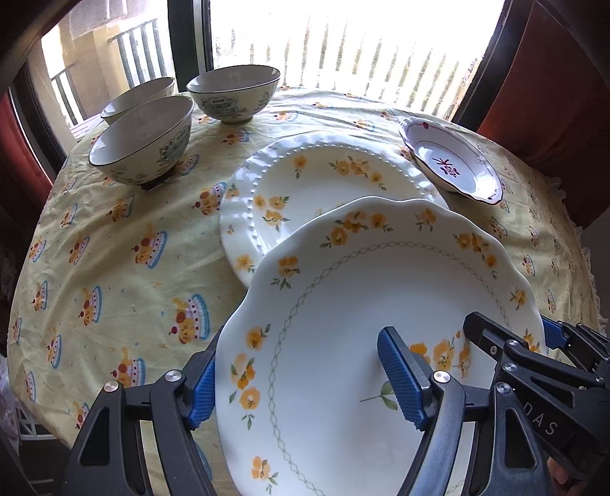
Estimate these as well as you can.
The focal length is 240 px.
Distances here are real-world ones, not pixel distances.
- need distance the spot at pixel [218, 140] to the spot at pixel [410, 124]
No need to be exact. Don't use digits.
- Two hundred ninety-nine millimetres.
- Does the spot at pixel [447, 91] appear closer to the camera than the spot at pixel [410, 124] in this picture? True or false?
- False.
- How far off is the spot at pixel [445, 319] from whoever took this picture? No need to be exact. Don't use digits.
- One hundred forty-five millimetres.
- how much farther is the spot at pixel [218, 140] compared to the spot at pixel [431, 189]
No need to be exact. Don't use digits.
- Seventy-eight millimetres.
- Any idea how far the spot at pixel [431, 189] is from the spot at pixel [322, 244]? No need to be exact. Don't use digits.
- One hundred fifty-nine millimetres.
- Tell me how far into the scene the spot at pixel [322, 244] sits, measured from the camera. No need to be exact. Don't use digits.
- One hundred thirty-five millimetres.
- How far from the camera would you say the spot at pixel [215, 277] is? No need to be exact. Don't use digits.
- Two hundred four millimetres.
- Can you estimate how far the spot at pixel [445, 319] is from the spot at pixel [447, 91]? No need to be exact. Don't use digits.
- Two thousand three hundred seventy-seven millimetres.
